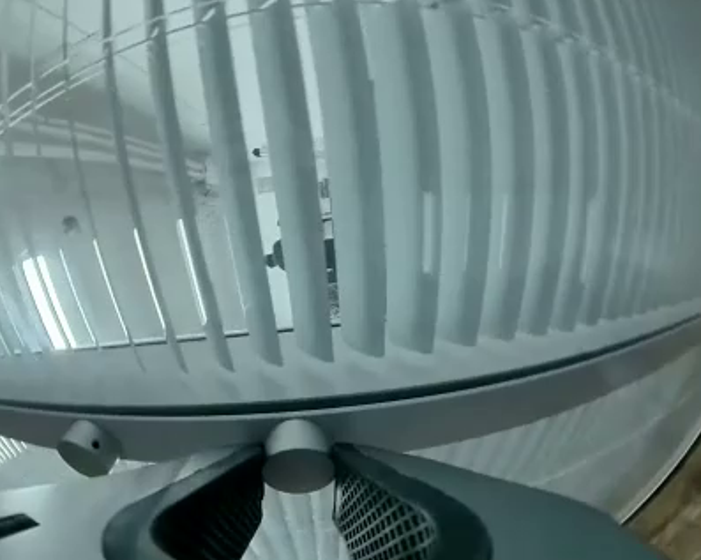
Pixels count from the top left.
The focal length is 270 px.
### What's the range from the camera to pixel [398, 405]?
Somewhere near 108 mm.

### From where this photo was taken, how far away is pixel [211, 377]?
Close to 108 mm.

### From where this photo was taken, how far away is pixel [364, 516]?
I'd estimate 71 mm.

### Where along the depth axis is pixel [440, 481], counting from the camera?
Its depth is about 61 mm.

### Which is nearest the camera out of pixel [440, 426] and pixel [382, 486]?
Pixel [382, 486], I think.

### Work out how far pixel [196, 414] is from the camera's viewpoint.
Roughly 105 mm.

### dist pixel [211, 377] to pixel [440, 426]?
Close to 116 mm.

